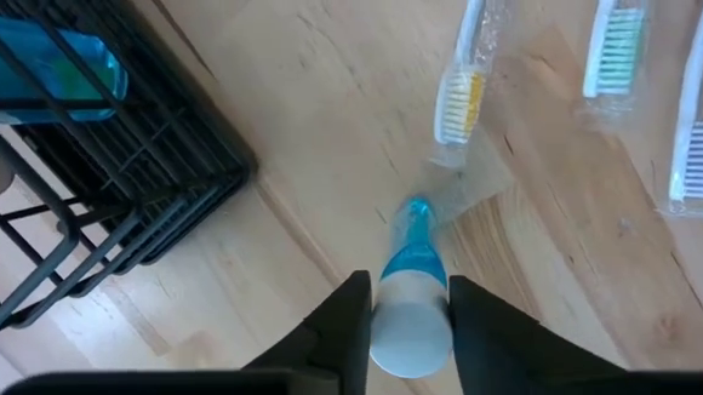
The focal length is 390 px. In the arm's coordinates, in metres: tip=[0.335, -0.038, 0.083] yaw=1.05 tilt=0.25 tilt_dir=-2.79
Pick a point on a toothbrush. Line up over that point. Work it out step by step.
Toothbrush: pixel (616, 35)
Where the gripper would land: (409, 290)
Offset right in the picture ≈ 0.068 m
Offset up in the picture ≈ 0.079 m
Picture right, in the arm's axes = (cos(yaw), sin(yaw)) = (cos(1.05), sin(1.05)) = (0.498, 0.867)
Picture up, in the arm's axes = (-sin(yaw), cos(yaw)) = (-0.867, 0.498)
Move = offset right × picture right + offset up × picture up = 0.068 × (0.498, 0.867) + 0.079 × (-0.867, 0.498) = (-0.035, 0.098) m
New position = tip + move = (0.335, -0.038) + (-0.035, 0.098) = (0.300, 0.060) m
Length of the move = √((-0.035)² + 0.098²) = 0.104 m
Lined up to begin with (within 0.02 m)? 0.104 ≥ 0.02, so no
